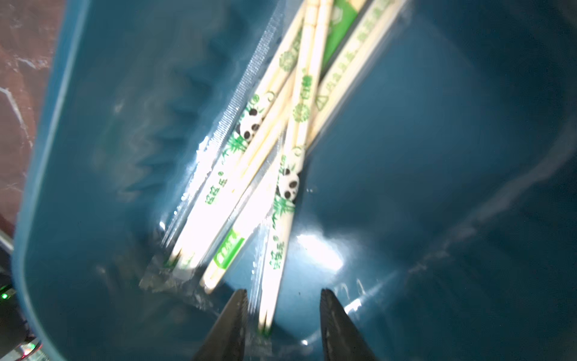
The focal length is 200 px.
[request] wrist camera vertical offset from the gripper's centerline to the storage box near (438, 157)
(Unit: centimeters) A rough figure will do. Digits only. Count down as positive.
[reply] -6
[request] What's the depth to the storage box near (438, 157), in centimeters? A rough figure will do. Digits only.
[reply] 9
[request] For alignment with the storage box near (438, 157), would you move the gripper left or right?
[reply] right
